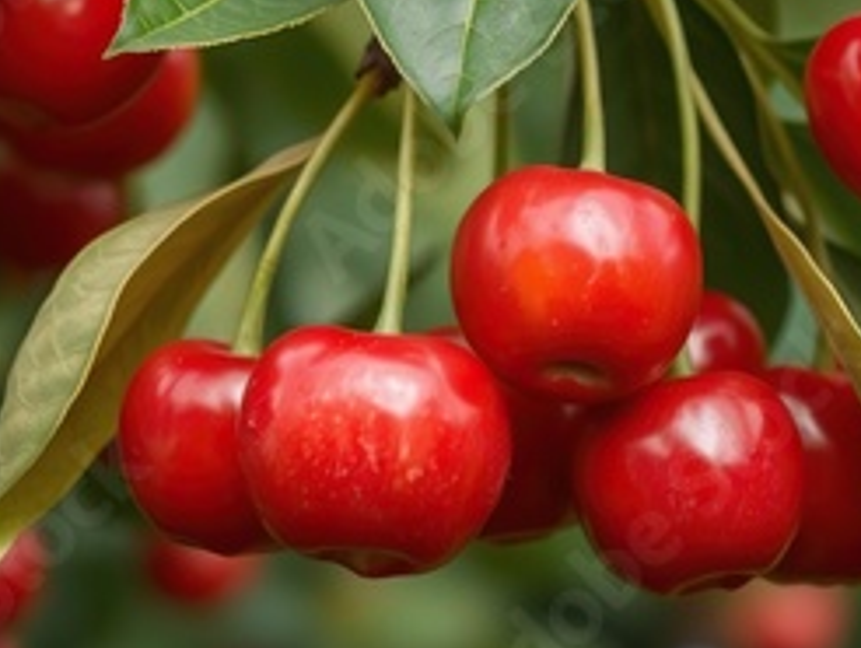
The width of the red cherry @ x=372, y=446 is 2 centimetres.
Measured from the camera, the cluster of red cherries @ x=530, y=418 is 35 centimetres away.
The depth of the cherry stem @ x=680, y=68 is 35 centimetres.
